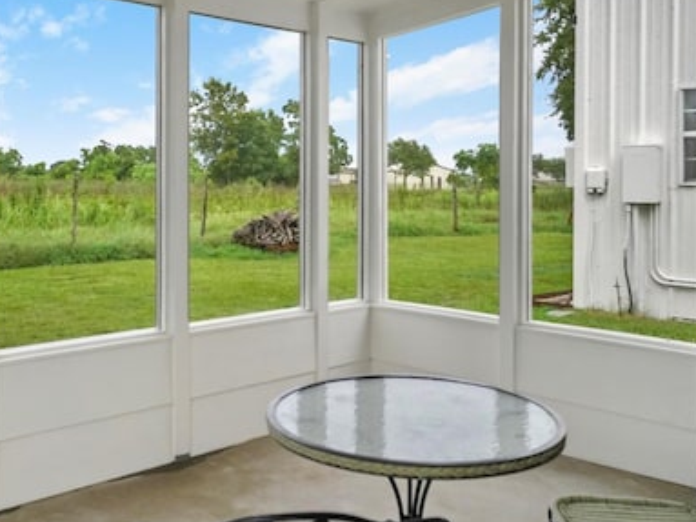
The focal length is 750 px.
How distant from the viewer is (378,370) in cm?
525

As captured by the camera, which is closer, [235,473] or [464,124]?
[235,473]

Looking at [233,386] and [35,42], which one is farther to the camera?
[233,386]

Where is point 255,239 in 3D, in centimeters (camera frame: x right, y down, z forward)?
(-58, -14, 462)

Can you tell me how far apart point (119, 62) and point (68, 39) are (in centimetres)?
29

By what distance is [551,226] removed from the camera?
14.5ft

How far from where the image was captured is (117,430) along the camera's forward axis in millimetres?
3798

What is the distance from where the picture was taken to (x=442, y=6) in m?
4.69

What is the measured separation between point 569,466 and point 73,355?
2611mm

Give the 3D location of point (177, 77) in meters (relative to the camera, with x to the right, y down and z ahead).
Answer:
(-0.93, -1.00, 3.96)

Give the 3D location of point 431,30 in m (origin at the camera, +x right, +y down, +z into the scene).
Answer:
(0.54, -1.51, 4.89)

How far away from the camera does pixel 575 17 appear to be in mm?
4268

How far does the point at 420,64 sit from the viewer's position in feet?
16.4

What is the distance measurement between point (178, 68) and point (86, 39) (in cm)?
51

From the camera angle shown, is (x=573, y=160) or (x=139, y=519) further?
(x=573, y=160)

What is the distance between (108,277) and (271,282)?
45.9 inches

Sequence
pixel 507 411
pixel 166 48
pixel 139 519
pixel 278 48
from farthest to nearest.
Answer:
pixel 278 48 > pixel 166 48 > pixel 139 519 > pixel 507 411

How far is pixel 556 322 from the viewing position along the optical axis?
439cm

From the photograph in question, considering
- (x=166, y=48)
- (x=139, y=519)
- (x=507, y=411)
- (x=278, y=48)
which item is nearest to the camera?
(x=507, y=411)

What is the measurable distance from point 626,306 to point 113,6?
317 cm

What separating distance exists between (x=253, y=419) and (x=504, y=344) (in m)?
1.52

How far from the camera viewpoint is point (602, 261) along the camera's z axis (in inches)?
170

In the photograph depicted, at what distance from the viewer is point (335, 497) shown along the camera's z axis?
3.63 m
